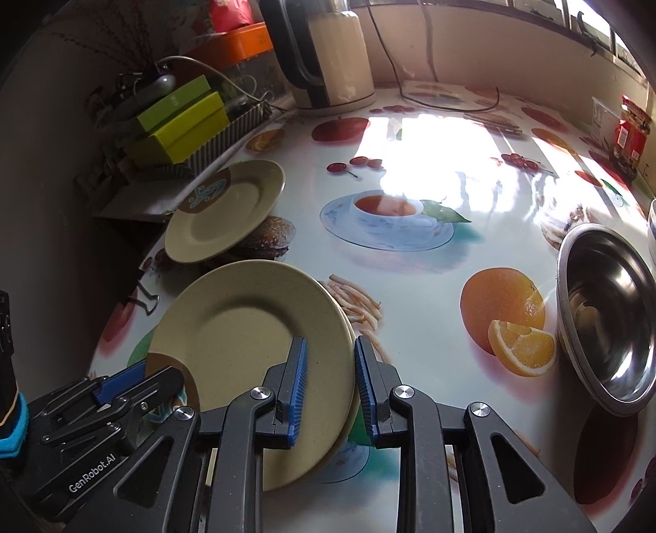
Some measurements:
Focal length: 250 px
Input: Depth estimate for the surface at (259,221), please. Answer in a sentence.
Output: From the lens, the surface at (259,221) is about 7.9 inches away.
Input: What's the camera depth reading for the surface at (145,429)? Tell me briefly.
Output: The scene depth at the surface at (145,429) is 5.3 inches.
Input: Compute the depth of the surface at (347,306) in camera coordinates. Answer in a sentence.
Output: Seen from the camera, the surface at (347,306) lies at a depth of 6.3 inches.
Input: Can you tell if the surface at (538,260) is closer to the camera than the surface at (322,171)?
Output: yes
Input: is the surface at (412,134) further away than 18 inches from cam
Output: no
